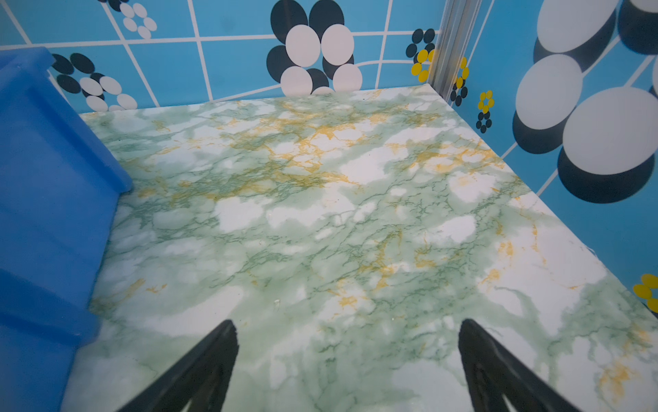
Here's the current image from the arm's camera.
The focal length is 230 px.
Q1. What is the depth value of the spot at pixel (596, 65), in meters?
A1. About 0.246 meters

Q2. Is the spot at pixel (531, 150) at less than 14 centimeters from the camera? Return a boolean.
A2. False

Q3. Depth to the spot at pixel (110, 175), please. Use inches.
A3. About 8.6 inches

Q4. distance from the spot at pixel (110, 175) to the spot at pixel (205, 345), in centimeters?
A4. About 22.3 centimeters

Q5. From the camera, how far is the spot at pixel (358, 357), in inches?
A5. About 6.3 inches

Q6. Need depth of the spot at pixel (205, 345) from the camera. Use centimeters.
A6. About 8.6 centimeters

